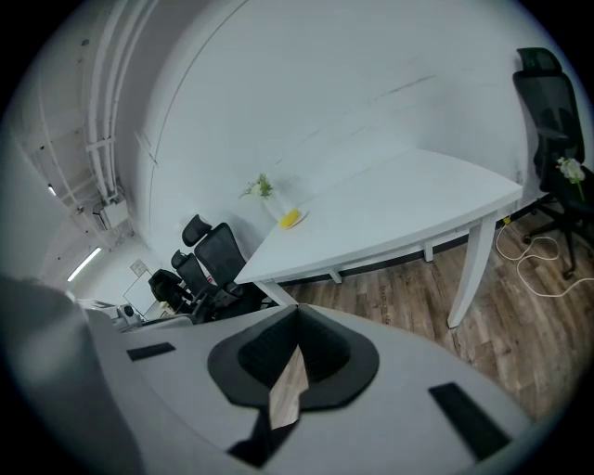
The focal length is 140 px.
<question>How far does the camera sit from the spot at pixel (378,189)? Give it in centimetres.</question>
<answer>44.6 centimetres, roughly.</answer>
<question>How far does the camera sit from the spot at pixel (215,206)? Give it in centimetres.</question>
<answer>125.9 centimetres, roughly.</answer>
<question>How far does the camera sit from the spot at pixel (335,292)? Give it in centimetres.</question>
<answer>117.8 centimetres, roughly.</answer>
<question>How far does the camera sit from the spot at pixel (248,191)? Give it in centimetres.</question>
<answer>85.1 centimetres, roughly.</answer>
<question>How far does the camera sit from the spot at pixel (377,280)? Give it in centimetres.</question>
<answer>100.6 centimetres, roughly.</answer>
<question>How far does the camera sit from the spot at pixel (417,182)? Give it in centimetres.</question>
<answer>32.7 centimetres, roughly.</answer>
